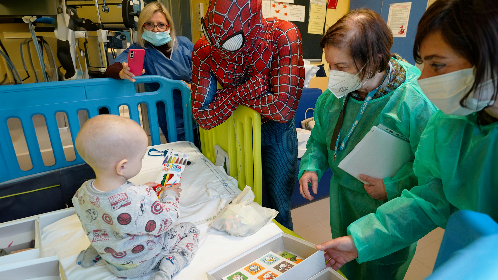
Tell me the distance from the viewpoint to pixel (442, 54).
About 0.563m.
How far back from the lens is the clear plastic bag seen at (243, 215)?
About 0.973m.
Work out whether the crayon pack or the patterned scarf is the more distant one.
The crayon pack.
how far away is the teal lanyard seen at (356, 120) from the white face mask seen at (343, 82)
About 0.110m.
Quick one: pixel (18, 228) or the white folder, which is farther out from the camera?
Pixel (18, 228).
Has the teal lanyard got more than 0.4m of space between it and the camera? Return a boolean.
True
